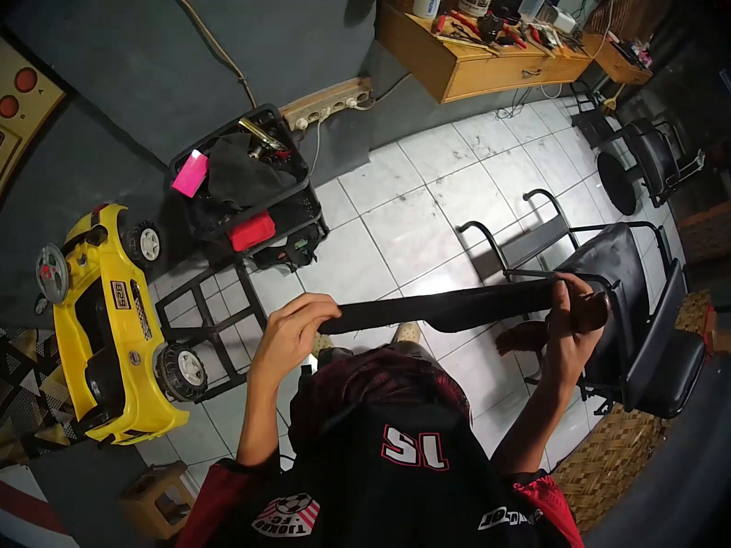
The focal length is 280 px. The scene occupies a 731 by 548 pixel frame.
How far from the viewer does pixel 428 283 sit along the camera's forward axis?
126.8cm

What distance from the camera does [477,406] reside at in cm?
122.5

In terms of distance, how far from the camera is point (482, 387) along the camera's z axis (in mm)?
1253

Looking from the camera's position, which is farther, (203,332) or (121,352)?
(203,332)

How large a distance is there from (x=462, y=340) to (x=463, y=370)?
16.1cm

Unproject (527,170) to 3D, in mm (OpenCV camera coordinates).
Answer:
(967, -615, 1380)

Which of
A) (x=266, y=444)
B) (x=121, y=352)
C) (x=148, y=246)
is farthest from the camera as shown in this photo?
(x=148, y=246)

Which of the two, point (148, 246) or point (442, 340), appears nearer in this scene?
point (148, 246)

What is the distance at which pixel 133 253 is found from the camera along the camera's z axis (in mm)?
582

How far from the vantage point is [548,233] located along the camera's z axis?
1122 mm

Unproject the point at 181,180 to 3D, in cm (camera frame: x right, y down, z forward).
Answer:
(-48.8, -25.8, 60.5)

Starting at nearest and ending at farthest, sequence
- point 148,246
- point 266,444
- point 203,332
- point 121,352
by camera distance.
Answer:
point 266,444 < point 121,352 < point 148,246 < point 203,332

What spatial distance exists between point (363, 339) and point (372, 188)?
73.7 cm

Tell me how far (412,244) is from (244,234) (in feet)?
2.50

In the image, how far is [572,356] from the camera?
222mm

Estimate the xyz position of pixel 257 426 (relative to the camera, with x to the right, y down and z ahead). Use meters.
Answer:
(-0.138, 0.199, 0.307)

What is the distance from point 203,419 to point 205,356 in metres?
0.36

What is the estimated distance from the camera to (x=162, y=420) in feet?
1.52

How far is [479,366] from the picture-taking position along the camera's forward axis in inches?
50.13

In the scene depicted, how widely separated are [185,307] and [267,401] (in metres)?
1.22

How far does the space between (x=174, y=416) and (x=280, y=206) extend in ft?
2.87

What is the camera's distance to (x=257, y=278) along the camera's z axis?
4.160 feet

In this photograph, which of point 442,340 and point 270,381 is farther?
point 442,340
